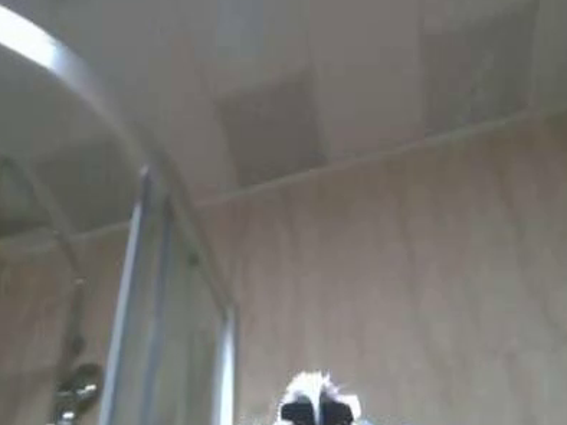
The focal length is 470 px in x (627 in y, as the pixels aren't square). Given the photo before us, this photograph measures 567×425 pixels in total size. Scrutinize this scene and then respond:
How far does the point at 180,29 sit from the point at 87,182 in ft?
1.637

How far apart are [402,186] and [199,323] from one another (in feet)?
2.240

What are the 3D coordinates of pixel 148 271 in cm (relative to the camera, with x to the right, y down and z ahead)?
(-27.3, 9.1, 94.8)

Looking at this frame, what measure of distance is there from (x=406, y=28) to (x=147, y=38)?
0.682 m

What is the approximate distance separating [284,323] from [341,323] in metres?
0.158

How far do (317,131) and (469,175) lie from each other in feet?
1.506

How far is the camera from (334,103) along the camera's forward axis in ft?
4.522

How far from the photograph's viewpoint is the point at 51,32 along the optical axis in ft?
4.099

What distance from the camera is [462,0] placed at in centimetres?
122.4

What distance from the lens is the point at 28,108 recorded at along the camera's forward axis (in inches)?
52.18

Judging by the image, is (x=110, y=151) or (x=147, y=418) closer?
(x=147, y=418)

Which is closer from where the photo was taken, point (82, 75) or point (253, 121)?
point (82, 75)

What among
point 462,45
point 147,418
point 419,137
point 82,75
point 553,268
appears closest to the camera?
point 147,418

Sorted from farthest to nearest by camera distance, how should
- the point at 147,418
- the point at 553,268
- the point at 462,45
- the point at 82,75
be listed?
1. the point at 462,45
2. the point at 553,268
3. the point at 82,75
4. the point at 147,418

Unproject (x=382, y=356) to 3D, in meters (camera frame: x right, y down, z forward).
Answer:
(0.246, 0.271, 1.150)

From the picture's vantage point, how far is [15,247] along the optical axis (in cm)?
160.9

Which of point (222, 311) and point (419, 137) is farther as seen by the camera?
point (419, 137)

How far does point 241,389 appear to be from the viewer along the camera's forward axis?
1.197m

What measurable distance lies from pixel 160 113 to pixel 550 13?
1.084 metres

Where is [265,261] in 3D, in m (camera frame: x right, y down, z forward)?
(-0.054, 0.111, 1.391)

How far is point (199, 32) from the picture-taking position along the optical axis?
4.116ft

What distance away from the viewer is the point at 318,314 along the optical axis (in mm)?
1257

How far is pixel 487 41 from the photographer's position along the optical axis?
4.221 feet
